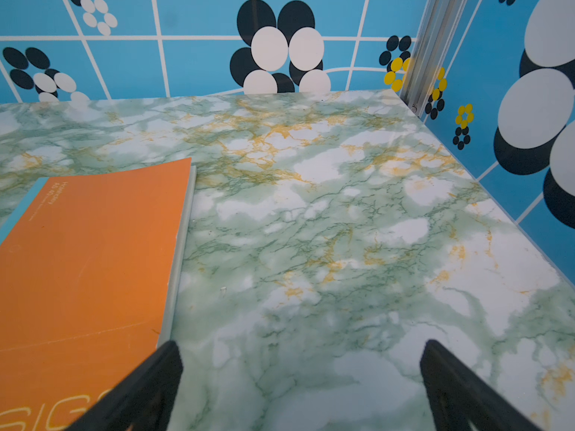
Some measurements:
How much space is there between your fingertips and the orange notebook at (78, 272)? -> 0.182 m
